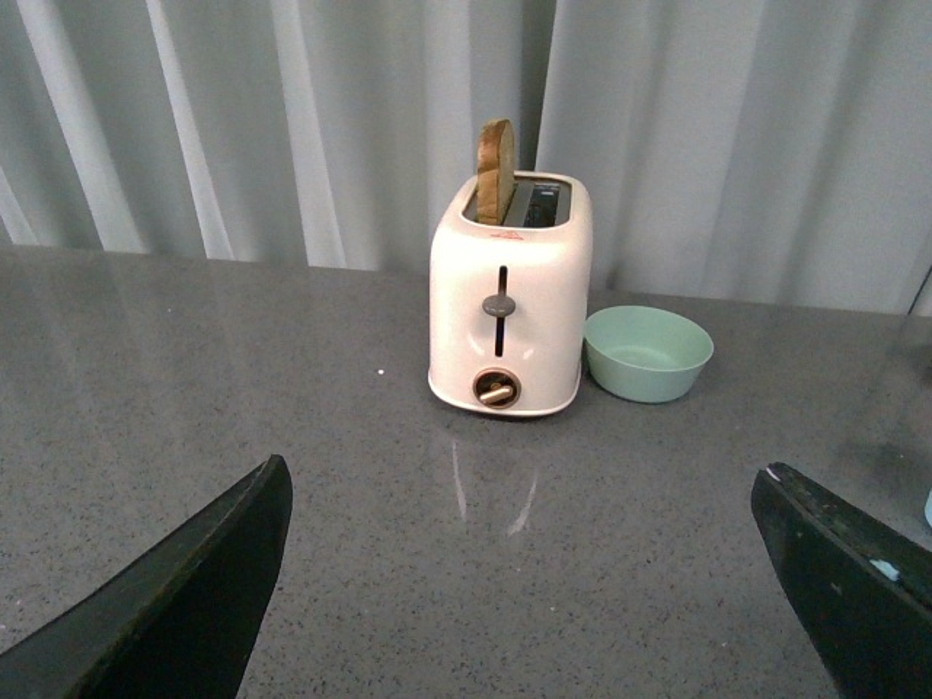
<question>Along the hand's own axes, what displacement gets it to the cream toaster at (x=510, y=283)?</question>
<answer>Right 2.5 cm / down 9.7 cm / forward 31.9 cm</answer>
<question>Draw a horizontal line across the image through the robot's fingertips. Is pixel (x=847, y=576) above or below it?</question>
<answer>Below</answer>
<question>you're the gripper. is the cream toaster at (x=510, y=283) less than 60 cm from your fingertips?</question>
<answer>Yes</answer>
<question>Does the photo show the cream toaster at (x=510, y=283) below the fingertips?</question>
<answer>No</answer>
